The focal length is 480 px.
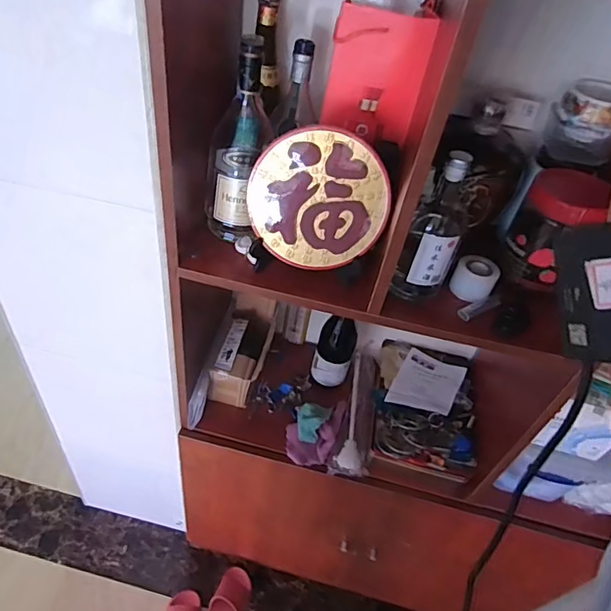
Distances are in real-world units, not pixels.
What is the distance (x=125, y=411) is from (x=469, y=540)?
112.0 cm

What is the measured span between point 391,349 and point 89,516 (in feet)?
3.604

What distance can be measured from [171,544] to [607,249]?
152.7 centimetres

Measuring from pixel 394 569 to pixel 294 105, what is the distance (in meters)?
1.063

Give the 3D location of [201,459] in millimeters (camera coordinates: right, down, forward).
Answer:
(-231, 339, 1037)

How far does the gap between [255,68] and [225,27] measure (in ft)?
0.474

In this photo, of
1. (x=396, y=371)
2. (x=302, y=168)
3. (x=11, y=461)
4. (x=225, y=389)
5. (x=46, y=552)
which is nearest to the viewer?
(x=302, y=168)

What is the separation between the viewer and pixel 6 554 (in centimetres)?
136.6

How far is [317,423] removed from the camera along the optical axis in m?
0.992

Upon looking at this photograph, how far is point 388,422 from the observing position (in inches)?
38.54

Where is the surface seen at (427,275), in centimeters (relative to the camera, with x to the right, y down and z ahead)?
(16.4, -3.9, 67.3)

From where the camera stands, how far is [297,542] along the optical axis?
1.217m

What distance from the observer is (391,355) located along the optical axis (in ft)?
3.647

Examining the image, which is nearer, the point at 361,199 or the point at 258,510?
the point at 361,199

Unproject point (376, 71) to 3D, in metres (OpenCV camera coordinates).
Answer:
(0.091, -0.306, 0.650)

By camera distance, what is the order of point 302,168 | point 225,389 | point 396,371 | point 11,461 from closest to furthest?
point 302,168 → point 225,389 → point 396,371 → point 11,461

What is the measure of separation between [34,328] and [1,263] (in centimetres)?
23.3

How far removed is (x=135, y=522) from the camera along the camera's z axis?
1472mm

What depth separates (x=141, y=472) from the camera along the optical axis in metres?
1.600

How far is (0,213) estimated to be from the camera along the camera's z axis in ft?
3.888

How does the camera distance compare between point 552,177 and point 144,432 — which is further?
point 144,432

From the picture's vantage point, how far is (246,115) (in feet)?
2.324

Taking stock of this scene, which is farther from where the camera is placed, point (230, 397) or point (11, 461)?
point (11, 461)
